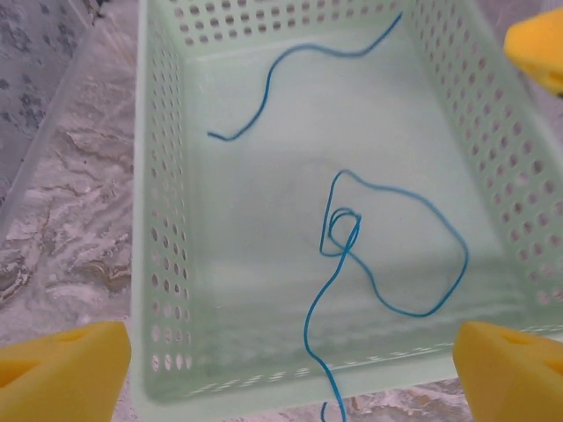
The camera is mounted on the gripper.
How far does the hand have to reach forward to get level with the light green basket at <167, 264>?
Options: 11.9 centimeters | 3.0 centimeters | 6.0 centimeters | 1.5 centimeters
11.9 centimeters
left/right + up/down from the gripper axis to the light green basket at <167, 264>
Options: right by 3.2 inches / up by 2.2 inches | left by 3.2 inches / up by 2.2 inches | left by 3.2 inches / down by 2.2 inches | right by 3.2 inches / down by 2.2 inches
left by 3.2 inches / down by 2.2 inches
